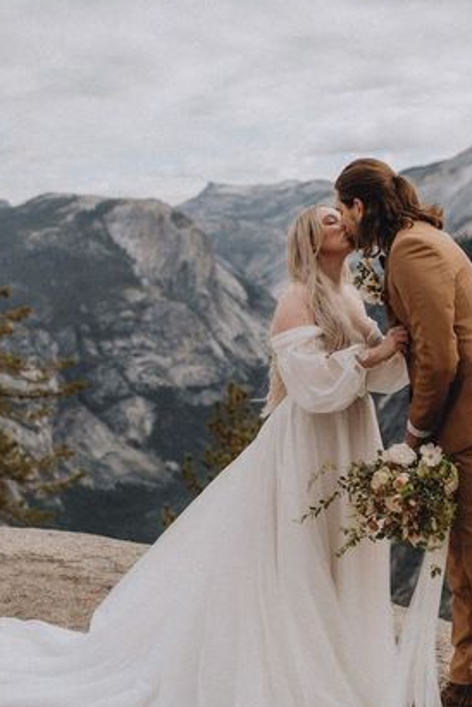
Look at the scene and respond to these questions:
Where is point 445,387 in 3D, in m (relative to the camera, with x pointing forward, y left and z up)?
(5.16, -1.12, -0.18)

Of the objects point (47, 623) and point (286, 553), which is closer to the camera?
point (286, 553)

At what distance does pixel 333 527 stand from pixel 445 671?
197 cm

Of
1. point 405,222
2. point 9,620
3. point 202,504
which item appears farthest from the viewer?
point 9,620

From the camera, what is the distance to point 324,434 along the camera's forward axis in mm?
5891

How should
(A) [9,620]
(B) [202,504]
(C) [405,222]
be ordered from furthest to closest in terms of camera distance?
(A) [9,620] → (B) [202,504] → (C) [405,222]

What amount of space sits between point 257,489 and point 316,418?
1.82ft

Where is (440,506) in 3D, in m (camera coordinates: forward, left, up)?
(5.15, -1.08, -0.81)

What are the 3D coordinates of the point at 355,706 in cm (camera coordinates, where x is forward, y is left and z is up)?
(563, -69, -203)

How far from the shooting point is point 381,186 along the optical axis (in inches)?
208

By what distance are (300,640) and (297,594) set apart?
10.2 inches

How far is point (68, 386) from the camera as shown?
83.3ft

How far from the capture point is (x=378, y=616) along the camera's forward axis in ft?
19.2

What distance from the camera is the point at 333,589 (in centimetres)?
580

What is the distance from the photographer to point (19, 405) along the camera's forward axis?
24848 millimetres

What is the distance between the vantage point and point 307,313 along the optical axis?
18.6ft

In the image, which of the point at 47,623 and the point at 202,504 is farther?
the point at 47,623

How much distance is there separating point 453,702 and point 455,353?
92.0 inches

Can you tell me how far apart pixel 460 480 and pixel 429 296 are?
1093 millimetres

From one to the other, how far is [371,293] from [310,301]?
1.29 feet

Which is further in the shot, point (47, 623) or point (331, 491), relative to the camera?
point (47, 623)

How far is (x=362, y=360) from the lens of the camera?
5.47m

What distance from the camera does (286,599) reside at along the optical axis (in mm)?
5679
